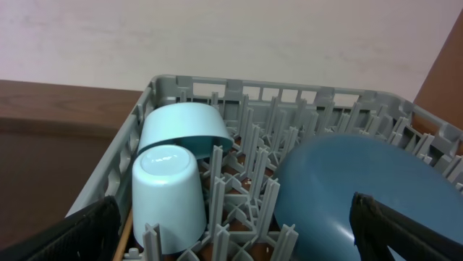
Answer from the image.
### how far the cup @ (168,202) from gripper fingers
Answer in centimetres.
Roughly 11.8cm.

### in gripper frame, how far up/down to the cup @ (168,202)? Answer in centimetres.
6.7cm down.

